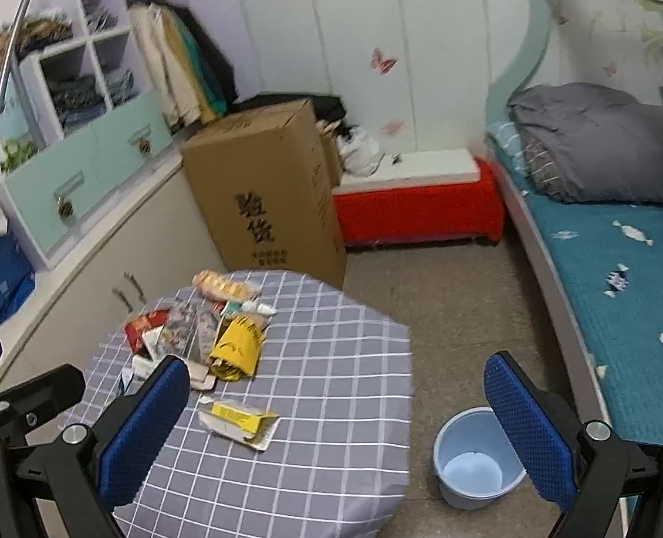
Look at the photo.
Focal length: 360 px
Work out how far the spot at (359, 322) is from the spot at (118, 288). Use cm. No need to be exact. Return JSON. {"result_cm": 77}
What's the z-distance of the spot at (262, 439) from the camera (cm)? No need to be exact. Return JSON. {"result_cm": 42}
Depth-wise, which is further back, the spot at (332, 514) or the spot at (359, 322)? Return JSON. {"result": "spot at (359, 322)"}
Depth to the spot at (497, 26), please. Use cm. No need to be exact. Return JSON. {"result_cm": 128}
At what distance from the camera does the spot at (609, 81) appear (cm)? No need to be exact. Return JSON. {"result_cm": 127}
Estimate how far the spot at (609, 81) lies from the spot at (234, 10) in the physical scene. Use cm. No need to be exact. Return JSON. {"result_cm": 194}
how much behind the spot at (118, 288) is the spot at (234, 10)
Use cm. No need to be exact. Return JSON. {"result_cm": 43}
